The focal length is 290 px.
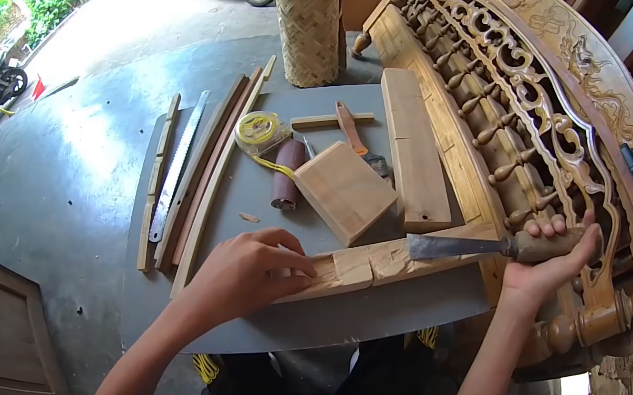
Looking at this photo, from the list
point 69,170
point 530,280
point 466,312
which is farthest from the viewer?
point 69,170

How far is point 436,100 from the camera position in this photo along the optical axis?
29.12 inches

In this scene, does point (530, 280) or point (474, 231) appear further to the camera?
point (474, 231)

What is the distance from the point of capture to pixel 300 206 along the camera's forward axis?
363 millimetres

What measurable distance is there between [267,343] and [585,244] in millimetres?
336

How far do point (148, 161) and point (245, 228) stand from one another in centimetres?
20.9

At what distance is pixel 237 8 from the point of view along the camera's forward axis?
217.7 cm

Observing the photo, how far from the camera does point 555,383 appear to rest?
1.909 ft

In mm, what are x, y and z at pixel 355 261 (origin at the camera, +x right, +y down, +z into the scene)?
(39, 65, 291)

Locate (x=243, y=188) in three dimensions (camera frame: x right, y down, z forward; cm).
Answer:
(-9.7, -1.3, 38.5)

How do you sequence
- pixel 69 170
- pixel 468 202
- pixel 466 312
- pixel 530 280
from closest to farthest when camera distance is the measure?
pixel 530 280, pixel 466 312, pixel 468 202, pixel 69 170

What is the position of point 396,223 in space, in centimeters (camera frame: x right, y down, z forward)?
(9.9, 3.2, 35.2)

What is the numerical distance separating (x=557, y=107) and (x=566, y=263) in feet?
1.48

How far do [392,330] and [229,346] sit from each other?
17.9 cm

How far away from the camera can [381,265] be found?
28.9cm

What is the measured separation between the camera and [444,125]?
0.71m

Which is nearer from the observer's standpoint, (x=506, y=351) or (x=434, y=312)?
(x=506, y=351)

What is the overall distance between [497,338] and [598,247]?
14.3 cm

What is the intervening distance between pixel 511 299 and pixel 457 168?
1.553ft

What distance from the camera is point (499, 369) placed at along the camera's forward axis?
0.750 ft

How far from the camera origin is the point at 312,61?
3.626ft

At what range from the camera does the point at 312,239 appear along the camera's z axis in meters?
0.34

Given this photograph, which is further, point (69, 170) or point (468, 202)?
point (69, 170)
